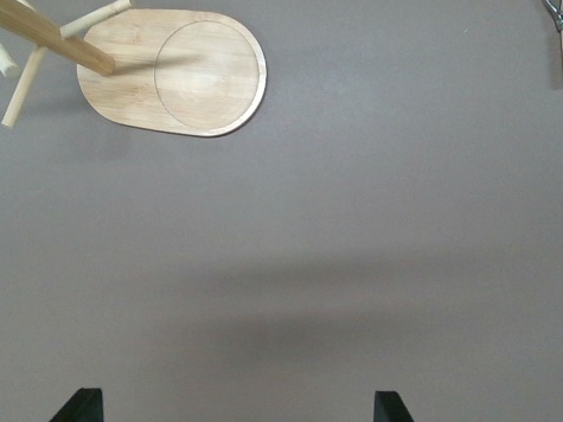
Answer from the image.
I'd like the distance from the camera to point (68, 161). Give it in cm. Round it.

54 cm.

If you measured straight from point (264, 125) to point (68, 161) with a ruler, what would you get, in cm? Round it.

24 cm.

need distance point (100, 93) to point (360, 123)
Give it in cm. Round it.

30 cm.

Measure point (132, 178) to point (479, 120), straight line. Give it in cm. Round it.

40 cm.

From where this photo was taken, how far away is point (499, 2), in cm? Round it.

51 cm.

